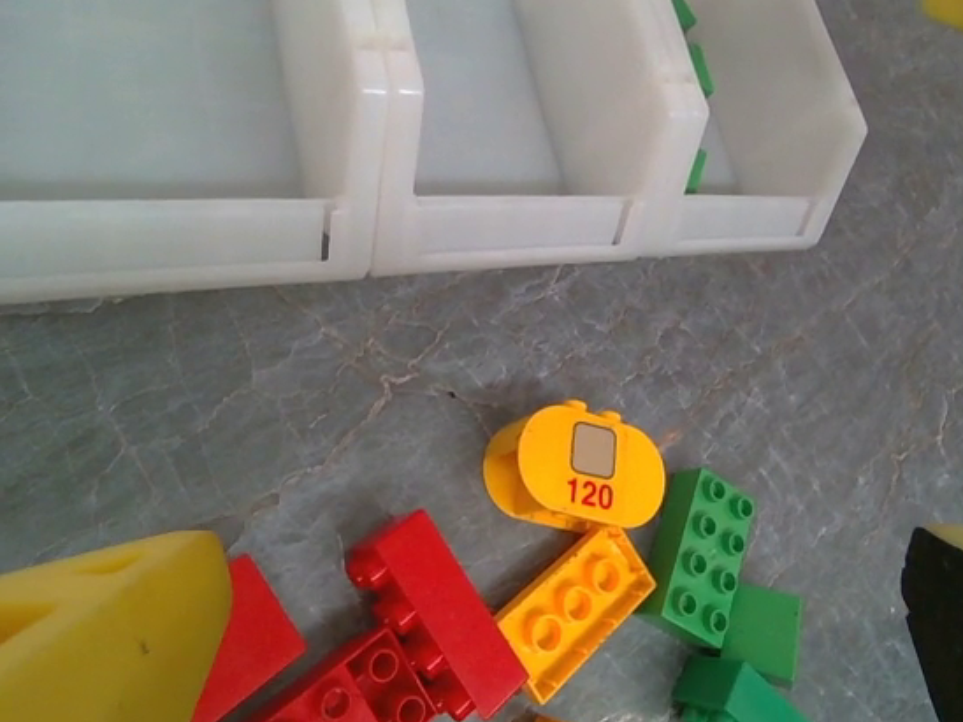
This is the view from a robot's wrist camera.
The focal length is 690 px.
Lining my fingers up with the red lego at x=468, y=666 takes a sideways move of 2.8 cm to the left.
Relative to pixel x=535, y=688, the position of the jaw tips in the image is higher.
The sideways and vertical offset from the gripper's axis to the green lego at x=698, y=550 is 5.6 cm to the right and 13.8 cm down.
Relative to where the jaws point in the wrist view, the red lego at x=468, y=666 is 11.7 cm down.
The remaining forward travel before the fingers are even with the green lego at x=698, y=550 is 14.0 cm.
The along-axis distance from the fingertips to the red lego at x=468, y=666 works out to 7.1 cm.
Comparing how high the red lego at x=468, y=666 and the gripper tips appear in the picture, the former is lower.
